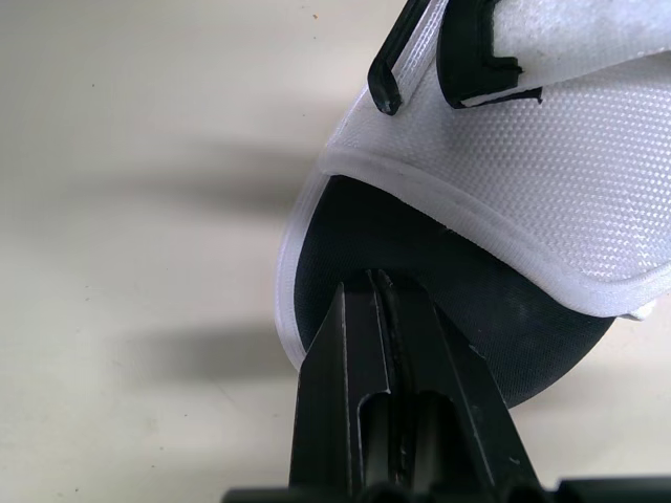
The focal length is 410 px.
Give the 3D distance separating the point at (636,114) and the point at (31,401).
Answer:
16 cm
Could you estimate how far the point at (485,181) is from the camera?
Answer:
8 cm
Depth check: is the point at (365,233) in front of the point at (238,411) from the camera's point of view? (yes/no)
Answer:
Yes
Compared with the point at (627,224), is the point at (21,399) closer to the camera? (yes/no)
Answer:
No
I'd like the distance from the camera to the point at (636,114).
Answer:
8 cm
